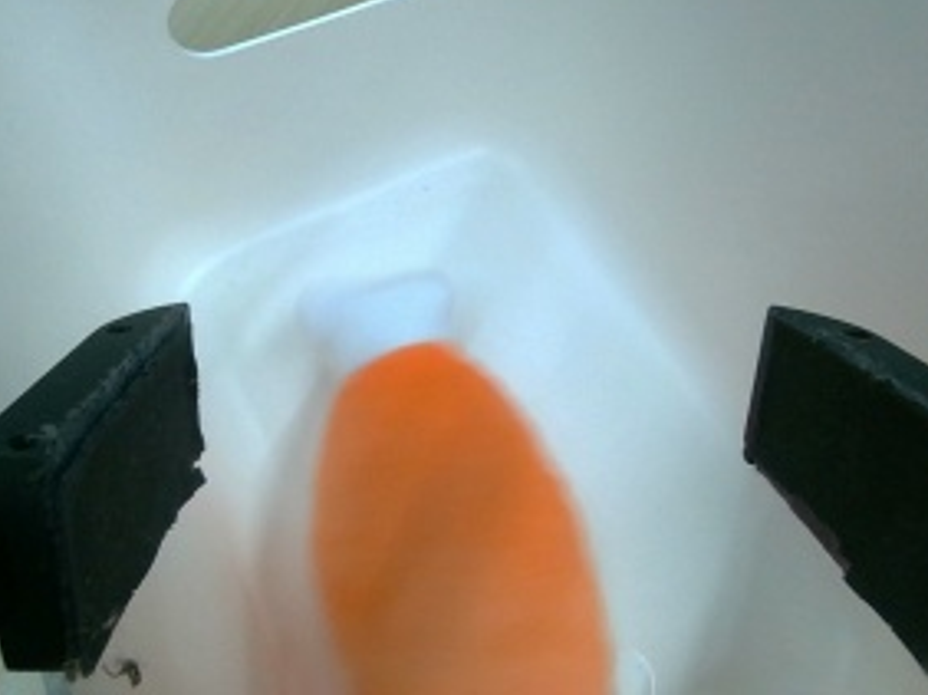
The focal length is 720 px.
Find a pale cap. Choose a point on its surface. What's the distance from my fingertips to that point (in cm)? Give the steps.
Where the fingertips would meet: pixel (472, 347), depth ≈ 11.4 cm
Pale cap: pixel (373, 307), depth ≈ 25.9 cm
Forward = object depth − fingertip depth = 25.9 − 11.4 = 14.5 cm
Right of the fingertips ≈ -2.3 cm
Down from the fingertips ≈ -0.5 cm
Total distance = √(forward² + right² + down²) = √(14.5² + (-2.3)² + (-0.5)²) = 14.7 cm
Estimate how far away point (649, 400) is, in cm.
25.3
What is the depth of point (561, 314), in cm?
26.5
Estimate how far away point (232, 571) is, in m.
0.22
